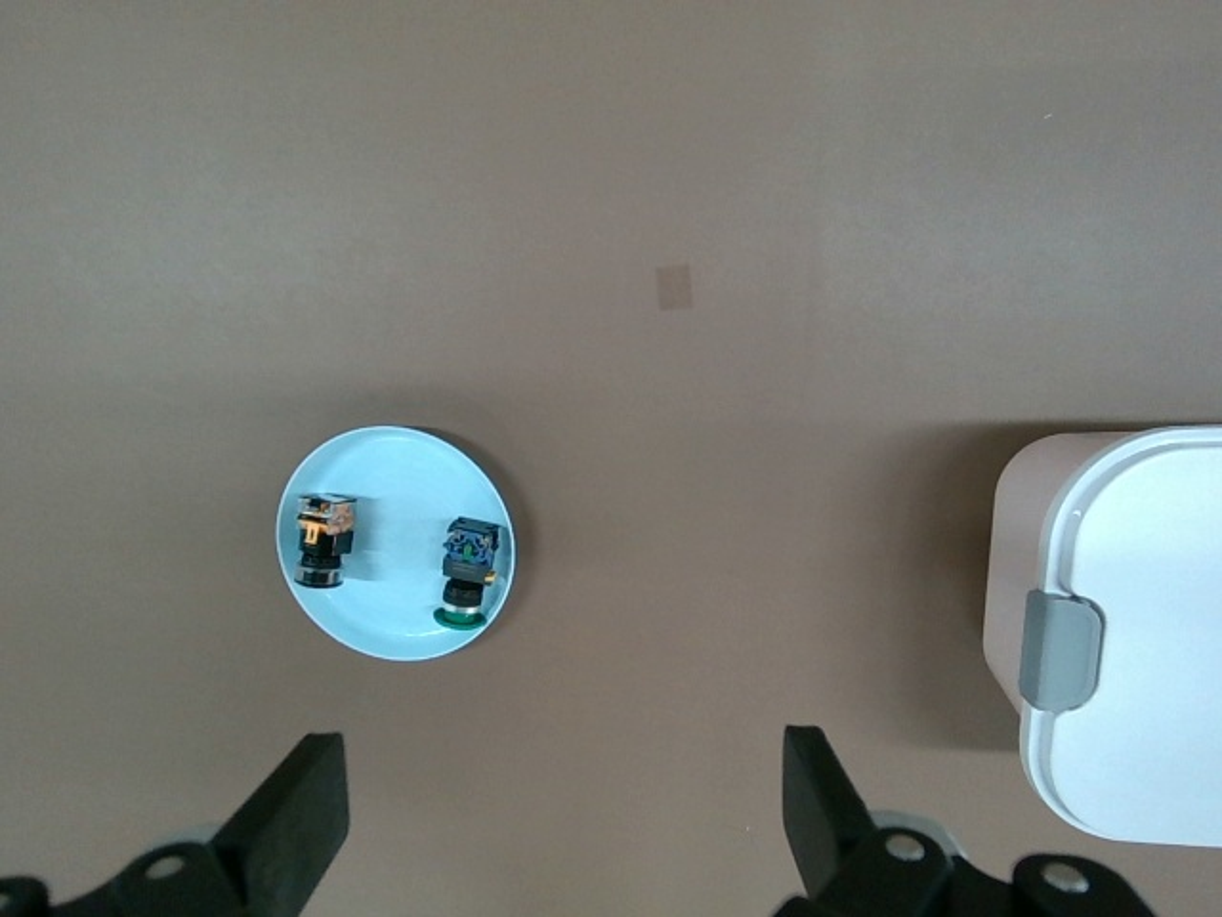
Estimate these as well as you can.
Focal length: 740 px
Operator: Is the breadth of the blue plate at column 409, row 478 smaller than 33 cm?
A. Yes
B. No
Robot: A. Yes
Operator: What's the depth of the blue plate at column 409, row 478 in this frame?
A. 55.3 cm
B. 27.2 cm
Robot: A. 55.3 cm
